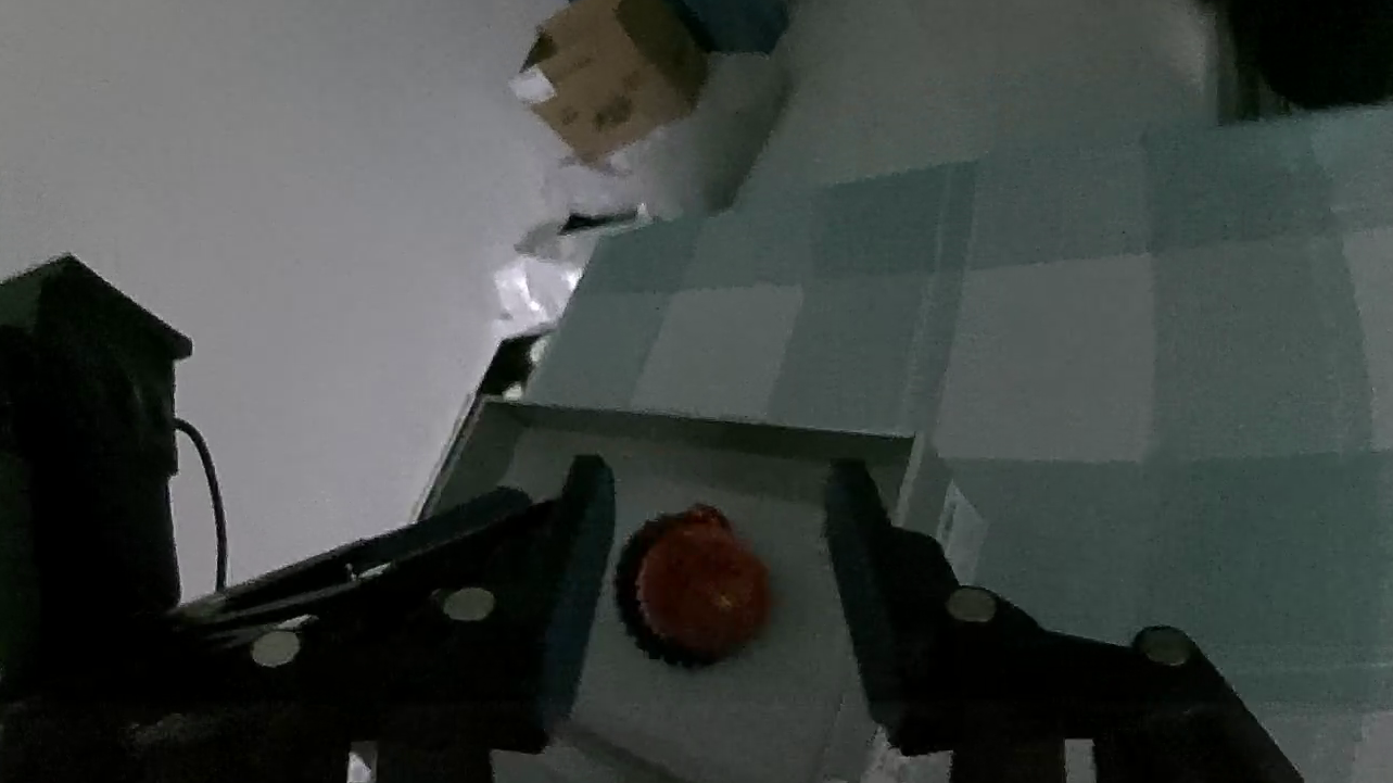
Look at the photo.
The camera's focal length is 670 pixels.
For the cardboard box near [613, 68], the width is 29.2 centimetres.
In this image, the depth of the cardboard box near [613, 68] is roughly 103.5 centimetres.
